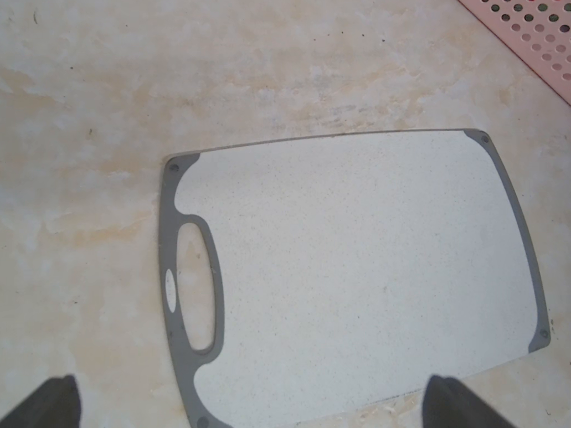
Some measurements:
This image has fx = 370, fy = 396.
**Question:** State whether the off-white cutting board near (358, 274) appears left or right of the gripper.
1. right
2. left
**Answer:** 1.

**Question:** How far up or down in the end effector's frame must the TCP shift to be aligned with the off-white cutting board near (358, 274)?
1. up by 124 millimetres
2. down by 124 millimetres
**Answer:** 2.

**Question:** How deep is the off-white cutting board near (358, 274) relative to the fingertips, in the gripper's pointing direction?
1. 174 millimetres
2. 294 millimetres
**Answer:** 1.

